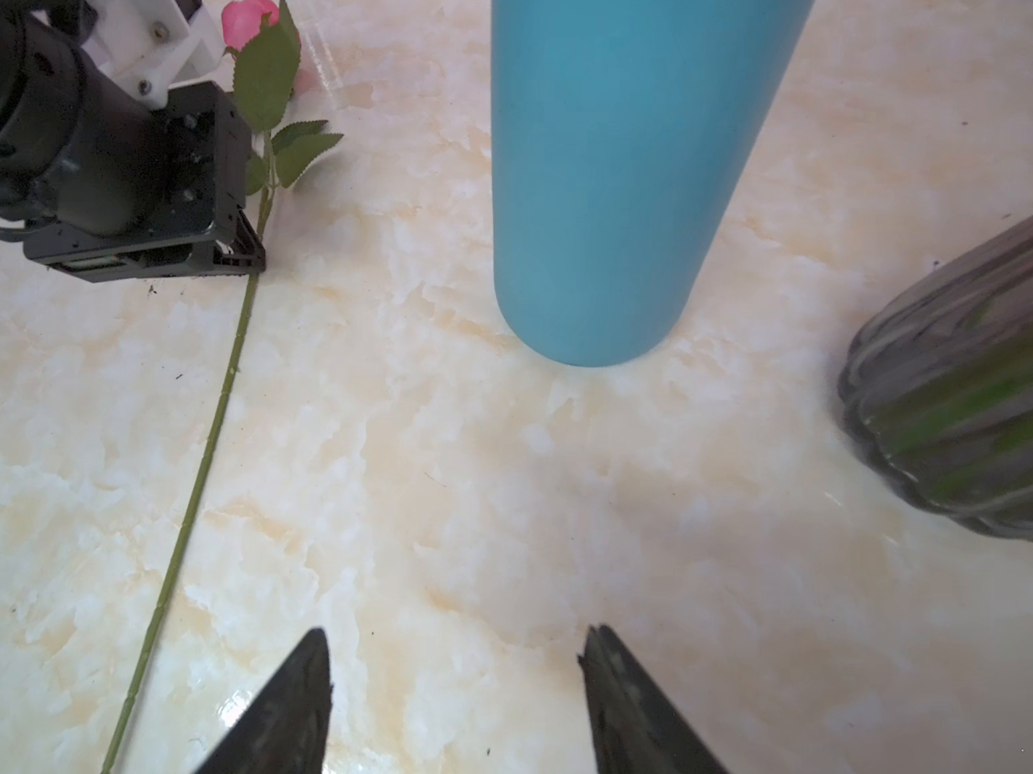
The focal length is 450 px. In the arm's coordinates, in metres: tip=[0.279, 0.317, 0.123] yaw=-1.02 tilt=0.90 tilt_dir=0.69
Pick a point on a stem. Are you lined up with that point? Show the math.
Stem: at (251, 290)
Where the gripper would land if it went straight down: (494, 632)
Gap right in the image ≈ -0.148 m
Gap up in the image ≈ 0.186 m
Image right, in the arm's axes = (cos(yaw), sin(yaw)) = (cos(-1.02), sin(-1.02)) = (0.523, -0.852)
Image up, in the arm's axes = (-sin(yaw), cos(yaw)) = (0.852, 0.523)
Move = gap right × image right + gap up × image up = -0.148 × (0.523, -0.852) + 0.186 × (0.852, 0.523) = (0.081, 0.223) m
Goal = tip + move = (0.279, 0.317) + (0.081, 0.223) = (0.360, 0.540) m
Length of the move = √(0.081² + 0.223²) = 0.237 m
Lined up (within 0.02 m)? 0.237 ≥ 0.02, so no
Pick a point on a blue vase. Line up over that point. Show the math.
Blue vase: at (634, 84)
Where the gripper would land if it went straight down: (494, 632)
Gap right in the image ≈ 0.052 m
Gap up in the image ≈ 0.118 m
Image right, in the arm's axes = (cos(yaw), sin(yaw)) = (cos(-1.02), sin(-1.02)) = (0.523, -0.852)
Image up, in the arm's axes = (-sin(yaw), cos(yaw)) = (0.852, 0.523)
Move = gap right × image right + gap up × image up = 0.052 × (0.523, -0.852) + 0.118 × (0.852, 0.523) = (0.128, 0.017) m
Goal = tip + move = (0.279, 0.317) + (0.128, 0.017) = (0.407, 0.334) m
Length of the move = √(0.128² + 0.017²) = 0.129 m
Lined up already (within 0.02 m)? 0.129 ≥ 0.02, so no
